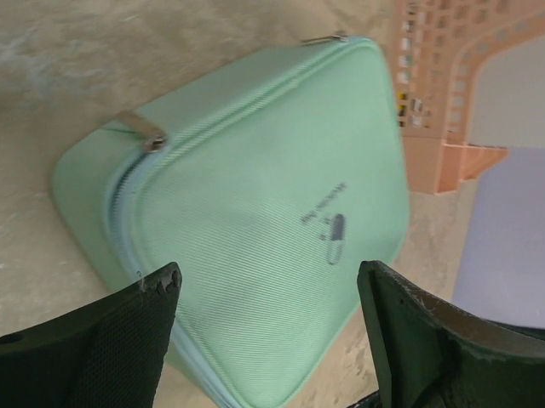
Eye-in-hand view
**Point <6, 139> vs point <369, 218>, which is nearer the lens?**
point <6, 139>

**Between point <345, 362> and point <183, 128>, what's closest to the camera?**
point <183, 128>

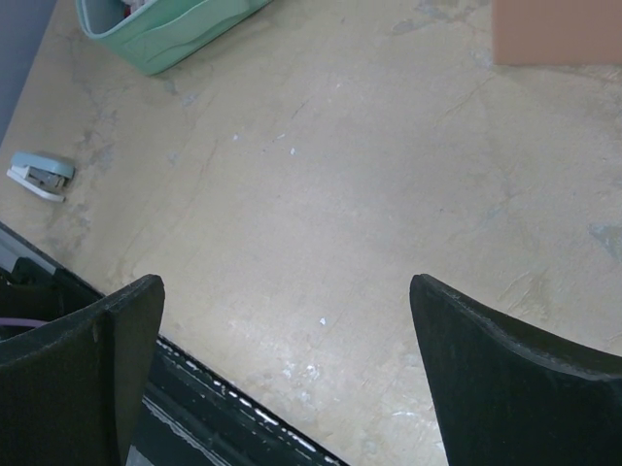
**Point <241, 239> vs point <40, 26>, which is nearer the lens?**
point <241, 239>

**Between point <135, 184> and point <480, 188>, what's closest to the camera?**
point <480, 188>

